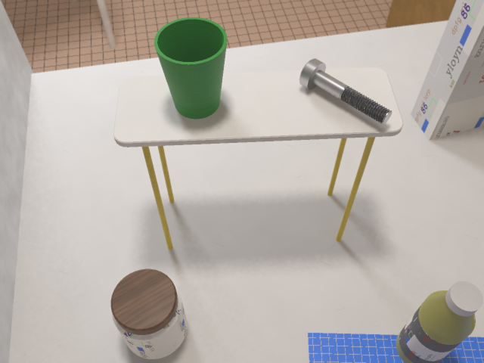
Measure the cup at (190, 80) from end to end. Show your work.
True size ~ 9.5 cm
Opposite edges: (190, 17), (190, 118)
Apparent size = 118 - 17 = 101 px
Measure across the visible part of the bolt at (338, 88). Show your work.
True size ~ 9.8 cm
Opposite edges: (303, 68), (388, 117)
Apparent size = sqrt((388 - 303)**2 + (117 - 68)**2) = 98 px
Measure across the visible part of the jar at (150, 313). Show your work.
True size ~ 7.4 cm
Opposite edges: (114, 323), (182, 305)
Apparent size = sqrt((182 - 114)**2 + (323 - 305)**2) = 70 px
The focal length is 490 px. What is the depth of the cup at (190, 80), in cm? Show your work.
Distance = focal length * true size / apparent size = 490 * 9.5 / 101 = 46.1 cm
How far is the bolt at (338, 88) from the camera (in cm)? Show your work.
Distance = focal length * true size / apparent size = 490 * 9.8 / 98 = 49.0 cm
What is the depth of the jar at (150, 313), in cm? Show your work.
Distance = focal length * true size / apparent size = 490 * 7.4 / 70 = 51.8 cm
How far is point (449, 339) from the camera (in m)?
0.486
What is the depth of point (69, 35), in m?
2.018
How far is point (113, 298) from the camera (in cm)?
52.7
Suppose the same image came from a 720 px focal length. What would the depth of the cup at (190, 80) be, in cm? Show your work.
Distance = focal length * true size / apparent size = 720 * 9.5 / 101 = 67.7 cm
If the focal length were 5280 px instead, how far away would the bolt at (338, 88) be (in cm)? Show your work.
Distance = focal length * true size / apparent size = 5280 * 9.8 / 98 = 528.0 cm
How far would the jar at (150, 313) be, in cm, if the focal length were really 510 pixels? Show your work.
Distance = focal length * true size / apparent size = 510 * 7.4 / 70 = 53.9 cm
